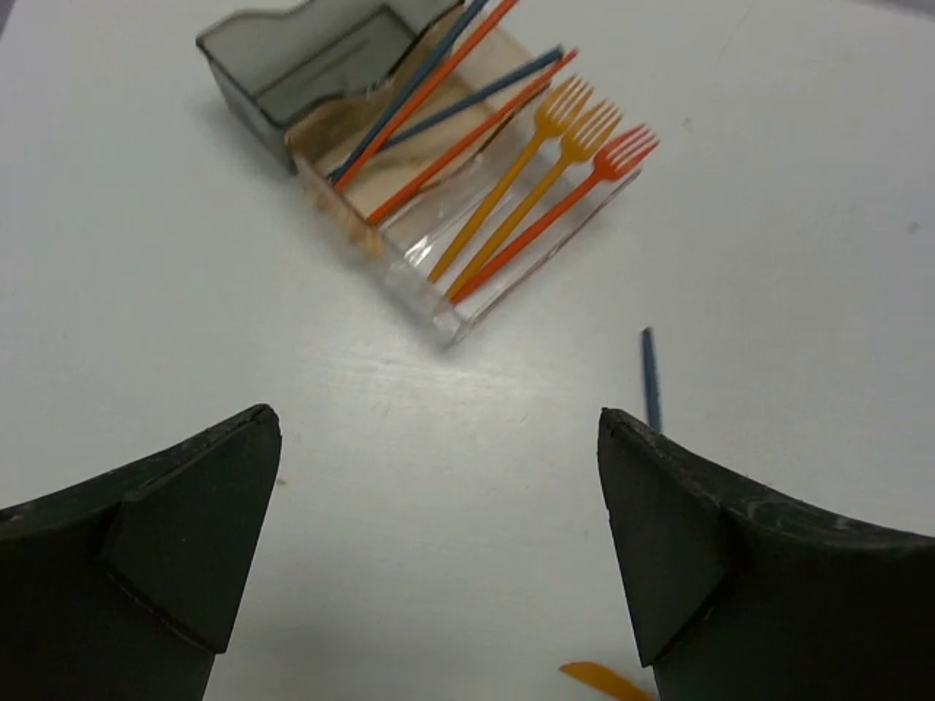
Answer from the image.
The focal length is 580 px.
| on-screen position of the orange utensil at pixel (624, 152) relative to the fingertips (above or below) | above |
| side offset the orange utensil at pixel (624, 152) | 11 centimeters right |
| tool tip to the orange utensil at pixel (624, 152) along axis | 25 centimeters |
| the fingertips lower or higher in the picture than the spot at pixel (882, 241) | lower |
